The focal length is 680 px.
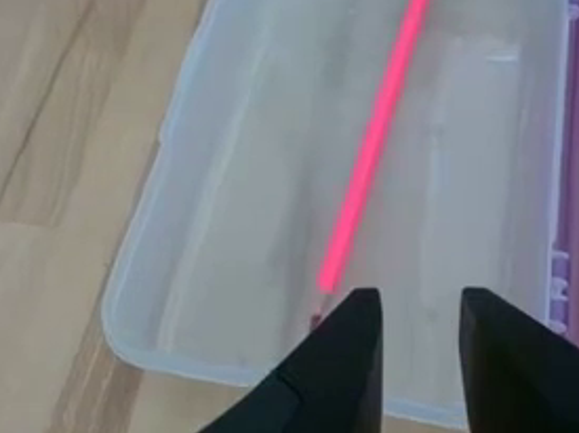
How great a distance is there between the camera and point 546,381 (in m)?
0.071

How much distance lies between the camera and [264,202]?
257 millimetres

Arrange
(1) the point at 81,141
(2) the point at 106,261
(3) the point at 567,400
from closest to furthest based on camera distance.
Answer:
(3) the point at 567,400 < (2) the point at 106,261 < (1) the point at 81,141

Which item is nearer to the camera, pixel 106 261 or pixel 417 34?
pixel 106 261

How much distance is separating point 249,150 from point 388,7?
3.60 inches

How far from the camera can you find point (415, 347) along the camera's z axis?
22.7 centimetres

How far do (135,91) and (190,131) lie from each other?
54mm

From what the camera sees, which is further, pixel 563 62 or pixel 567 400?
pixel 563 62

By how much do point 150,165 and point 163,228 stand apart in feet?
0.146

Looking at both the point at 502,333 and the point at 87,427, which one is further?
the point at 87,427

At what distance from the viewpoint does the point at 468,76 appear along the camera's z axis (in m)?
0.274

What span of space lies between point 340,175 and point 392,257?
3.9 centimetres

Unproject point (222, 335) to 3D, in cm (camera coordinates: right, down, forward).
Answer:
(-2.2, 4.0, 23.6)

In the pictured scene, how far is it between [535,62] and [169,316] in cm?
17.4

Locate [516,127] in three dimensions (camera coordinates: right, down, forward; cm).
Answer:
(9.0, -3.5, 26.1)

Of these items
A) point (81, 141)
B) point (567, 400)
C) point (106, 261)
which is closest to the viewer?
point (567, 400)

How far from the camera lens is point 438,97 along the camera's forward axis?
27.1 cm

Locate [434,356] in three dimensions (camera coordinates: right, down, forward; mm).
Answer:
(49, 47, 225)

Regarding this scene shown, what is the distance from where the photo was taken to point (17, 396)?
0.772ft

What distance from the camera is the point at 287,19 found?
294 mm

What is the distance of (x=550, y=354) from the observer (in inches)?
3.07

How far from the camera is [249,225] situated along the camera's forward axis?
254 millimetres

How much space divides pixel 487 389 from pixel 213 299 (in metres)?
0.163
